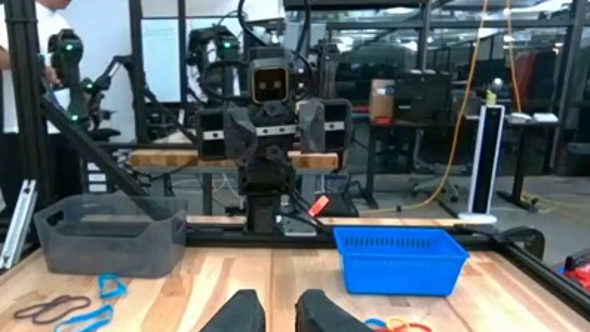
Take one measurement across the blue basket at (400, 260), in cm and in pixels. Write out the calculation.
Real size ~ 14.1 cm
Opposite edges: (342, 260), (464, 262)
Size in the image = sqrt((464 - 342)**2 + (262 - 260)**2) = 122 px
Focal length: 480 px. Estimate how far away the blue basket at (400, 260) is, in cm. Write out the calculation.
Distance from the camera = focal length * real size / size in the image = 480 * 14.1 / 122 = 55.5 cm
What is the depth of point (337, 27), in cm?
407.5
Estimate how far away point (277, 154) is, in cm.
60.8
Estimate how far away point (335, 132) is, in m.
0.592
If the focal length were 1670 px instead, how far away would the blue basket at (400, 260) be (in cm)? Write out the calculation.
Distance from the camera = focal length * real size / size in the image = 1670 * 14.1 / 122 = 193.0 cm
